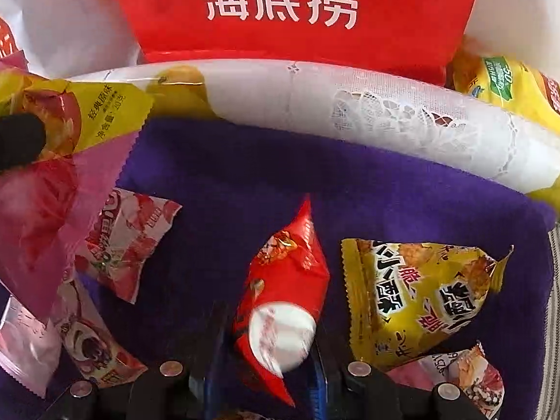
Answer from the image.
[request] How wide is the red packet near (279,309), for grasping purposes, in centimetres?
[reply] ~2.7 centimetres
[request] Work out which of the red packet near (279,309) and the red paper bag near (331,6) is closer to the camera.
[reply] The red packet
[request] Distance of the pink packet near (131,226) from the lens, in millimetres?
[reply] ~158 millimetres
